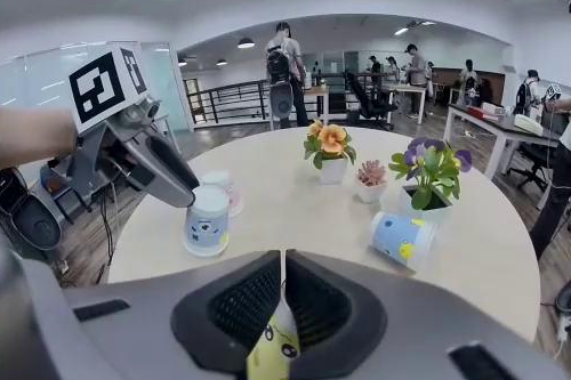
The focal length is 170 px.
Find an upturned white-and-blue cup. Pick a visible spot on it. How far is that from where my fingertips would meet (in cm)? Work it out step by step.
Where the fingertips would meet: at (272, 248), depth ≈ 10.7 cm
Upturned white-and-blue cup: at (209, 220), depth ≈ 19.4 cm
Forward = object depth - fingertip depth = 19.4 - 10.7 = 8.7 cm
Right of the fingertips ≈ -8.2 cm
Down from the fingertips ≈ 1.2 cm
Total distance = √(forward² + right² + down²) = √(8.7² + (-8.2)² + 1.2²) = 12.0 cm
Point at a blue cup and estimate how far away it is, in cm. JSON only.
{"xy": [401, 237], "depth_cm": 18.3}
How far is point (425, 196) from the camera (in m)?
0.196
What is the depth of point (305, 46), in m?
3.860
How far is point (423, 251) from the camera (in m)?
0.158
